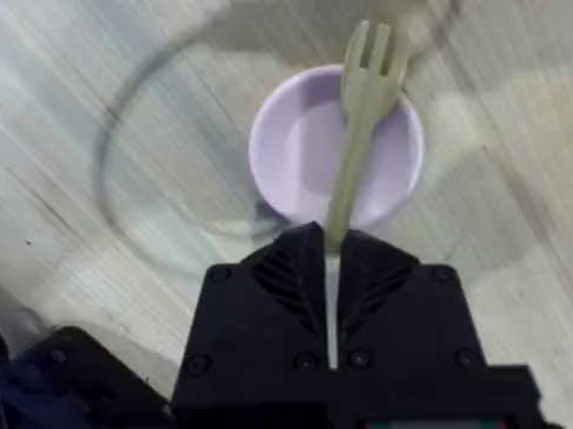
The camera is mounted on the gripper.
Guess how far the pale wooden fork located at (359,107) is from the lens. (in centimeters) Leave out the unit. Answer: 18.6
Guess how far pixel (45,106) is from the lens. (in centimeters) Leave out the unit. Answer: 20.6
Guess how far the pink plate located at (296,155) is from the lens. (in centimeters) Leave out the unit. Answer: 19.8
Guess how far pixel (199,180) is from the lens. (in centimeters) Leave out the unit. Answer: 21.7
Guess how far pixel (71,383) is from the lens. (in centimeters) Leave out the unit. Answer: 26.5
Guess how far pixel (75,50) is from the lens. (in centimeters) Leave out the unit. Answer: 19.4
